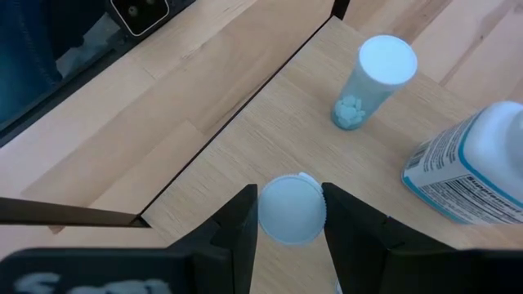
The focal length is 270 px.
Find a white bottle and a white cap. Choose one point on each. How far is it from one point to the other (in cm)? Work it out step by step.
White bottle: pixel (463, 167), depth ~ 11.4 cm
White cap: pixel (291, 201), depth ~ 9.8 cm
Offset across the image ~ 7.8 cm
Depth offset = 11.4 - 9.8 = 1.6 cm
Straight-line distance = sqrt(offset across the image**2 + depth offset**2) = sqrt(7.8**2 + 1.6**2) = 8.0 cm
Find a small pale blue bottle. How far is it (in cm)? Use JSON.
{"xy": [386, 66], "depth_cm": 11.7}
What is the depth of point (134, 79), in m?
0.23
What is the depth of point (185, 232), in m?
0.15
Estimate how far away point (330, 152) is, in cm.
16.9
